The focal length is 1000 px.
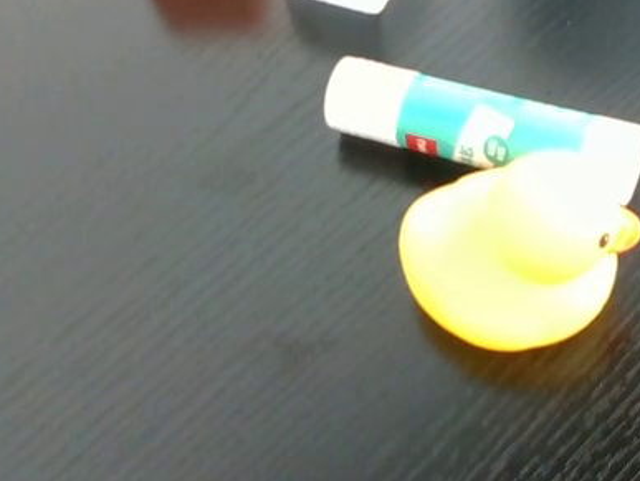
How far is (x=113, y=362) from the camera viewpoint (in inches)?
9.70

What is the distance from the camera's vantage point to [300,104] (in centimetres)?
28.2

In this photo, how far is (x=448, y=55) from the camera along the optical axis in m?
0.283

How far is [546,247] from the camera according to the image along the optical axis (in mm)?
204

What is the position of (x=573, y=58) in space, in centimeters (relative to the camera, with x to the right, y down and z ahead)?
(6.9, -5.0, 27.4)

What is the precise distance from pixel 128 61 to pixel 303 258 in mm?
92

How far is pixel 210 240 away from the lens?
262 millimetres

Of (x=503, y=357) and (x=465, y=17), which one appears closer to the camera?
(x=503, y=357)

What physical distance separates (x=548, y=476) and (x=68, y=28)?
19.9 centimetres

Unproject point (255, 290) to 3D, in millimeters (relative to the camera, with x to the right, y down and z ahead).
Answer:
(-16, 12, 251)

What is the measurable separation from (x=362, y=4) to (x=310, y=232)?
7.8 centimetres

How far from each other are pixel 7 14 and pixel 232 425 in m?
0.166

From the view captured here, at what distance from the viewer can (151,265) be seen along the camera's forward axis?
0.261 metres

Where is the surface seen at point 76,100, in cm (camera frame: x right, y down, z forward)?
(-7.1, -4.1, 29.8)

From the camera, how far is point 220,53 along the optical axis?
298mm

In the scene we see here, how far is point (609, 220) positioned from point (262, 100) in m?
0.118

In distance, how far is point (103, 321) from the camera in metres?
0.254

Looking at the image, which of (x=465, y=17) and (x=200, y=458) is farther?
(x=465, y=17)

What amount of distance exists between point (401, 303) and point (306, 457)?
0.144ft

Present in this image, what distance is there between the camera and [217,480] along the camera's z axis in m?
0.225
